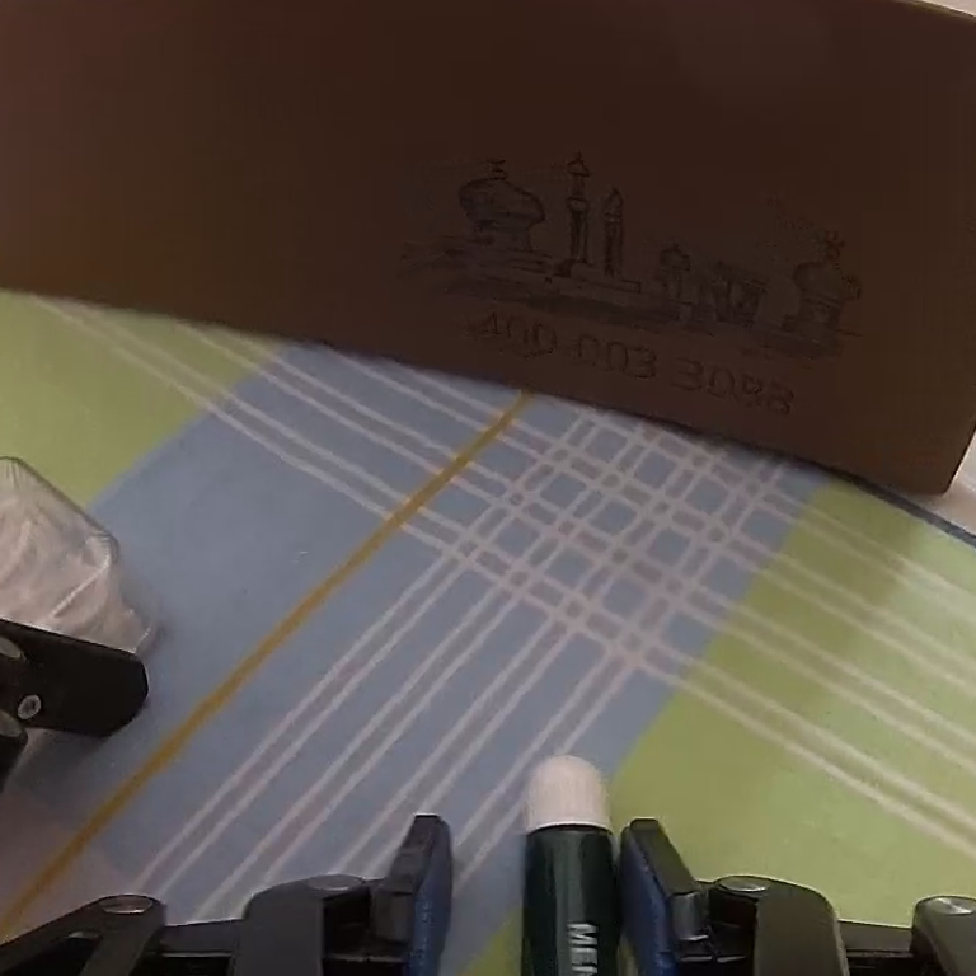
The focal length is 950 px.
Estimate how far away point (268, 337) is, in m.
0.259
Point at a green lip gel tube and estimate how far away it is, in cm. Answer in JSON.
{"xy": [569, 960], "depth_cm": 12.0}
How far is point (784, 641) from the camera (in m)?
0.200
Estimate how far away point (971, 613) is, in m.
0.203
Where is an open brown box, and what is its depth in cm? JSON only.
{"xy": [284, 134], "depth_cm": 19.3}
